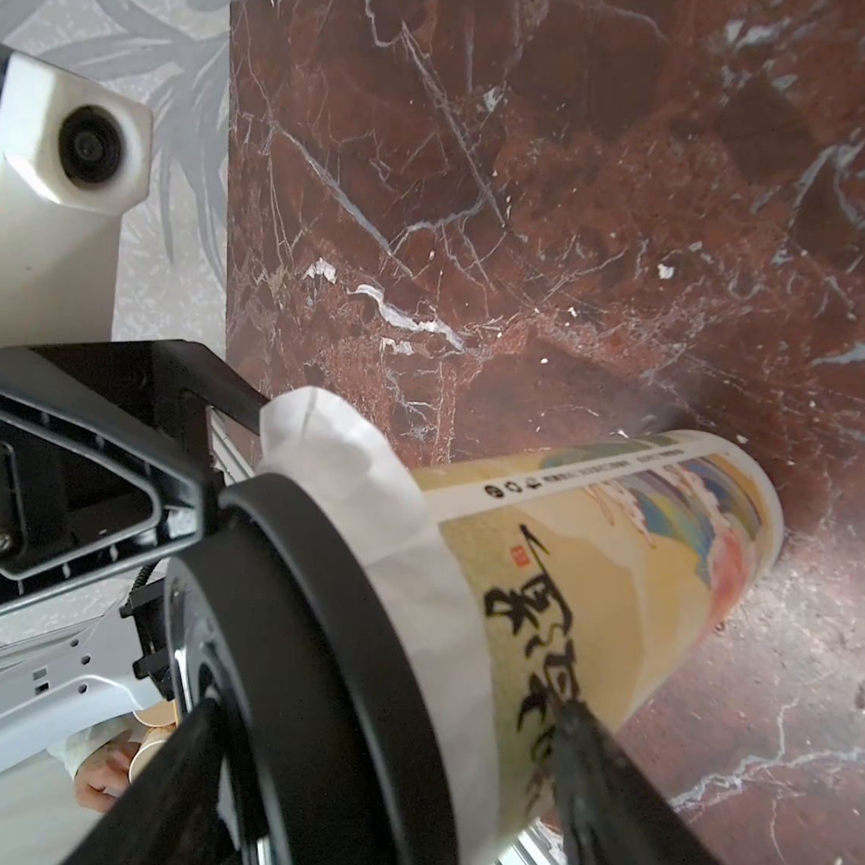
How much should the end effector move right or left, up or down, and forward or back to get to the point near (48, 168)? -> left by 92 millimeters / up by 83 millimeters / forward by 90 millimeters
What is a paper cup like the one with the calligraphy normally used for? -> It is normally used to hold a drink.
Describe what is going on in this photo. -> A black mechanical part, with dark gripper fingers at the bottom edge, is close to a yellow illustrated paper cup with dark calligraphy on it. White paper is bunched around the wide end of the cup, and there are pale robot-like parts on the left. At the lower left, a person's hand is partly visible next to what look like more cups.
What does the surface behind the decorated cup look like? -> It is a reddish-brown, marble-like surface with pale veins and small white specks.
